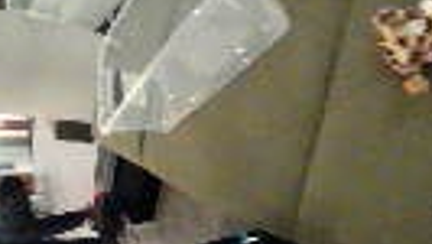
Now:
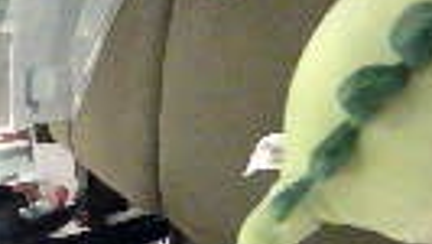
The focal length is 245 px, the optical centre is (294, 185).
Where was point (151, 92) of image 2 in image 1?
[306, 137]
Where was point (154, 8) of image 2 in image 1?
[313, 67]
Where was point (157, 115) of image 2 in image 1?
[311, 157]
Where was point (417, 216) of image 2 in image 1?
out of view
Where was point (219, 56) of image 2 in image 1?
[392, 133]
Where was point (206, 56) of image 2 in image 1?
[379, 129]
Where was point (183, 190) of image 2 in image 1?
[333, 218]
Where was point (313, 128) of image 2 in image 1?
out of view
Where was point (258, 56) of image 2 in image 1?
[427, 143]
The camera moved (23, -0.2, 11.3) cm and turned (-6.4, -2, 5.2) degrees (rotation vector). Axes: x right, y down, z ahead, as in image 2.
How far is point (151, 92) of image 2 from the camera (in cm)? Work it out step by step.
Same point in image 1: (306, 137)
Lens distortion: too large to triangulate
Depth ≈ 30.5 cm
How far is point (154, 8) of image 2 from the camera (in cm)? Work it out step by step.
Same point in image 1: (313, 67)
Lens distortion: too large to triangulate
Depth ≈ 27.4 cm
